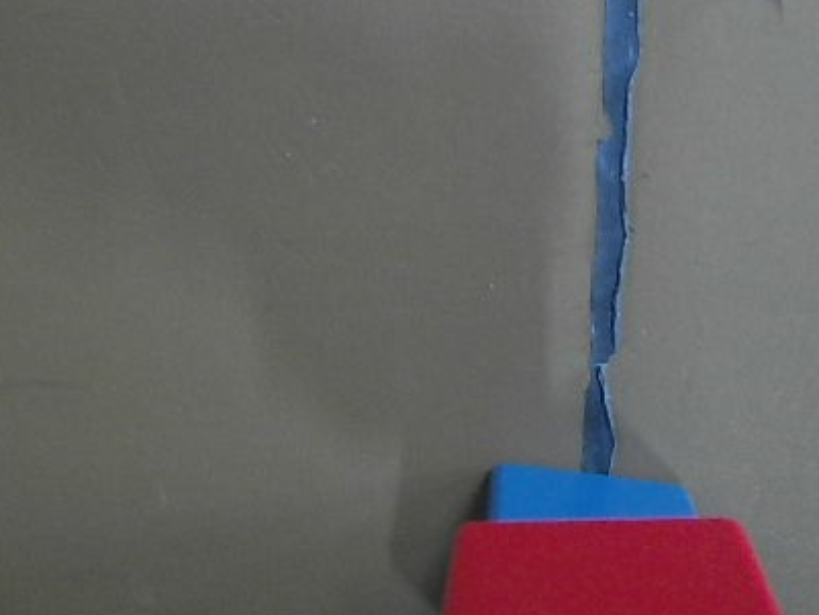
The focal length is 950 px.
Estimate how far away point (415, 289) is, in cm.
23.8
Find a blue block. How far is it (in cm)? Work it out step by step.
Pixel: (591, 493)
Edges: (487, 493), (687, 493)
Apparent size = 687 - 487 = 200 px
Physical size ≈ 5.1 cm
Distance = focal length × physical size / apparent size = 950 × 5.1 / 200 = 24.2 cm
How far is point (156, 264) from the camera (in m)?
0.23
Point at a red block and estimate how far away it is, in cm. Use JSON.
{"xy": [611, 591], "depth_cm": 15.2}
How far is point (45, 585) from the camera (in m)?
0.24
